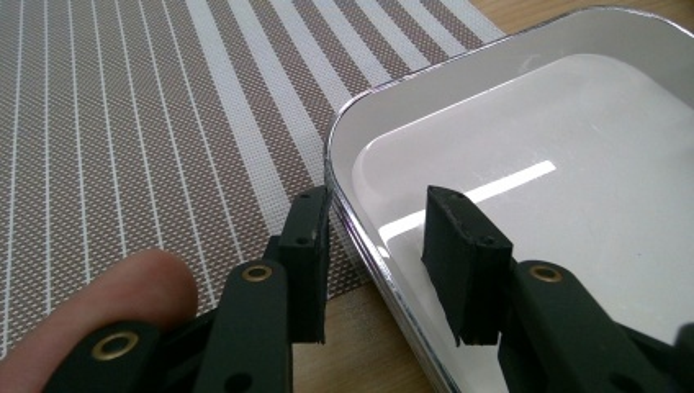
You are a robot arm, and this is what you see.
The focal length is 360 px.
(1) Tell me the distance between the camera and the spot at pixel <59, 261>. Answer in centimetres. Just the number.
Solution: 12.5
(2) For this image, determine the depth of the spot at pixel <644, 146>. Answer in centimetres. Just the number.
Solution: 14.0
(3) Is the spot at pixel <359, 153> more distant from the camera than 6.7 centimeters? Answer yes or no.
Solution: yes
(4) Which is nearer in depth, the spot at pixel <663, 46> or the spot at pixel <113, 36>?
Solution: spot at pixel <663, 46>
(5) Tell me the distance from the viewpoint to the spot at pixel <197, 167>. Answer in centimetres. Just the number.
Solution: 14.5
